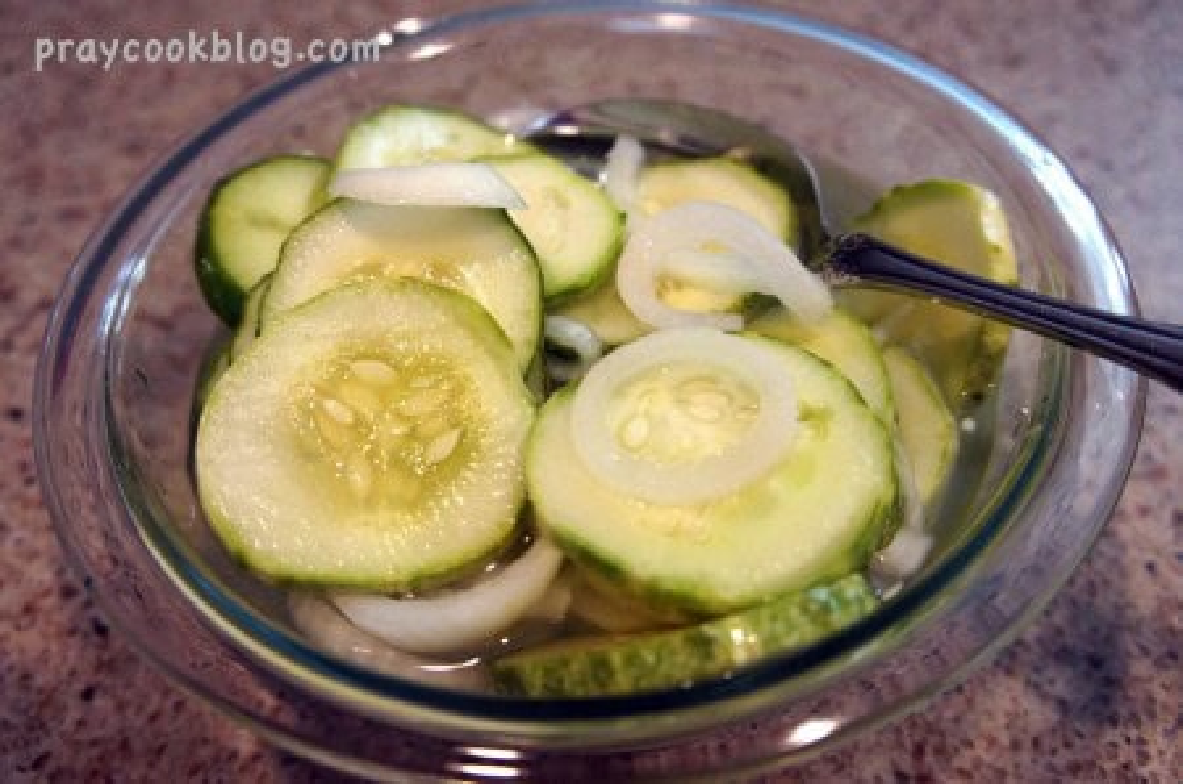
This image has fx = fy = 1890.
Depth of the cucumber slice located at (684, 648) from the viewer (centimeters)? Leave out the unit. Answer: 23.1
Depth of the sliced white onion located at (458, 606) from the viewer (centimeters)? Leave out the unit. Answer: 24.9
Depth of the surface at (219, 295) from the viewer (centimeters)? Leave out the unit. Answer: 29.2
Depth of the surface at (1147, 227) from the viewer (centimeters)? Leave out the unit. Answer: 34.6
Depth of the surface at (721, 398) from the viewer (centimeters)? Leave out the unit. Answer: 25.6
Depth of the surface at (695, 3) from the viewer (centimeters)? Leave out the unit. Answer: 33.2
